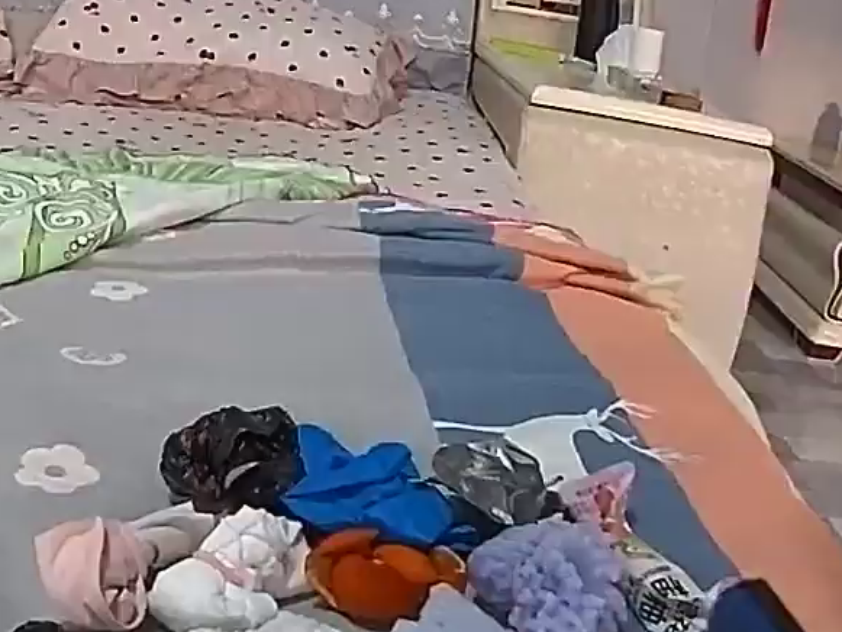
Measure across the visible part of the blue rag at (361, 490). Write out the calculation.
True span ≈ 7.8 cm
Opposite edges: (301, 477), (454, 511)
Span in the image = √((454 − 301)² + (511 − 477)²) = 157 px
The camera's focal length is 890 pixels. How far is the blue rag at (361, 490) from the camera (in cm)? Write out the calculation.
Distance = focal length × true span / span in the image = 890 × 7.8 / 157 = 44.2 cm
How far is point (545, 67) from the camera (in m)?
1.73
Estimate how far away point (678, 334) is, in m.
0.73
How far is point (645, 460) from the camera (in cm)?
51.2
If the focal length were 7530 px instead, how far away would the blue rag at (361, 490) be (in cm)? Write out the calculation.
Distance = focal length × true span / span in the image = 7530 × 7.8 / 157 = 374.1 cm
